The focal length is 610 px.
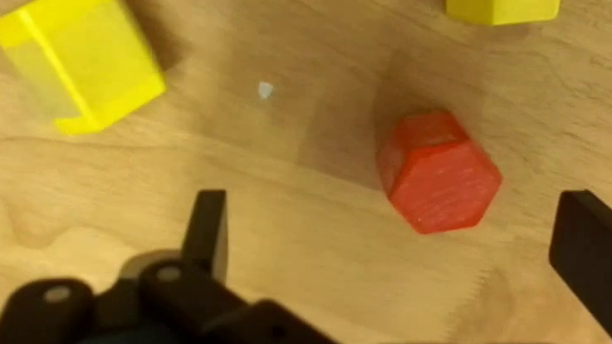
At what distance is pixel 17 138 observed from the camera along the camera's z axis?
0.222 meters

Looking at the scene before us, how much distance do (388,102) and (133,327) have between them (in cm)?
14.1

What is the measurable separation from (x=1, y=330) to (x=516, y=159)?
19.6cm

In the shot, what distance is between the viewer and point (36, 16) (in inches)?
6.49

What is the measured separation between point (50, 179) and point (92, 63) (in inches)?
2.96

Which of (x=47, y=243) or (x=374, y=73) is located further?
(x=47, y=243)

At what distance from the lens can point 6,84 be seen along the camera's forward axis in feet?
0.696

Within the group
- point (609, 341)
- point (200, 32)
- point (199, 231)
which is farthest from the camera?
point (609, 341)

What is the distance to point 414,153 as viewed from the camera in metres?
0.195

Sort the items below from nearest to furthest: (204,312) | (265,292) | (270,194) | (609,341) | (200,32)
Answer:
(204,312) → (200,32) → (270,194) → (265,292) → (609,341)

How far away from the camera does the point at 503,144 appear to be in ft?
0.774

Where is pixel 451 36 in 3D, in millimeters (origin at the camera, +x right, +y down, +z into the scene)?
(51, -47, 215)

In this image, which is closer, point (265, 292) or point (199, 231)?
point (199, 231)

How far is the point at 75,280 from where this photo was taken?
0.359 feet

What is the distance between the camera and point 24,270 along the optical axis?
25.0 cm

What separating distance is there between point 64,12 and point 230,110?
0.232ft

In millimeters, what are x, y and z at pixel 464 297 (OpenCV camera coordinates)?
(70, 55, 271)

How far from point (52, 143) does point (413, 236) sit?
0.481 ft

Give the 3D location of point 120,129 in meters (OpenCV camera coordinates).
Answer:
(-0.069, -0.016, 0.223)

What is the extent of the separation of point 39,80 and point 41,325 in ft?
0.339

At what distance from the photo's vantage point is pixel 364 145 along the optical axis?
23.3cm

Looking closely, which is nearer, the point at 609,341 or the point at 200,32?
the point at 200,32

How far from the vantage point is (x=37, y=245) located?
245 mm
